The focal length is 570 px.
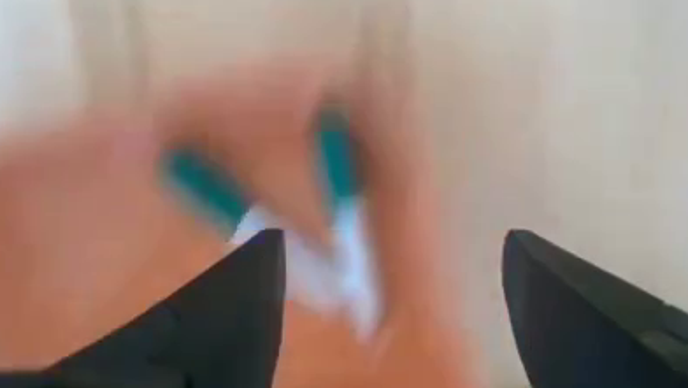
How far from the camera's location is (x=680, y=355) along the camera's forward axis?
6.3cm

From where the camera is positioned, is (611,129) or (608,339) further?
(611,129)

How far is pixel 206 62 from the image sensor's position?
20.5cm

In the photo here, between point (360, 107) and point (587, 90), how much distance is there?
0.084 m

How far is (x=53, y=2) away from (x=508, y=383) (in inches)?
9.10

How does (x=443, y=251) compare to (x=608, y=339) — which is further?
(x=443, y=251)

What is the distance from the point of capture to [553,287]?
8.7cm

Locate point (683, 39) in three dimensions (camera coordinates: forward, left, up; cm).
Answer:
(20.3, -12.3, 5.6)

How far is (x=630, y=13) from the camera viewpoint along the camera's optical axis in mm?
200

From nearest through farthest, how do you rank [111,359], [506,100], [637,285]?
[111,359], [506,100], [637,285]

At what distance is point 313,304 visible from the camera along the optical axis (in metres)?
0.232

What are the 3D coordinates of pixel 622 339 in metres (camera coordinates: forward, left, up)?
(0.070, -0.034, -0.018)

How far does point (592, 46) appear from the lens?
0.668 feet

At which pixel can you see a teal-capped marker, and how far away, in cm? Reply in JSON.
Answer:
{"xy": [227, 194], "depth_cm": 21.6}

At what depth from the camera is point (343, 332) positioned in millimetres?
237

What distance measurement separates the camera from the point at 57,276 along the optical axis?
0.228m

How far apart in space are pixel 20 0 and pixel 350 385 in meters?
0.194
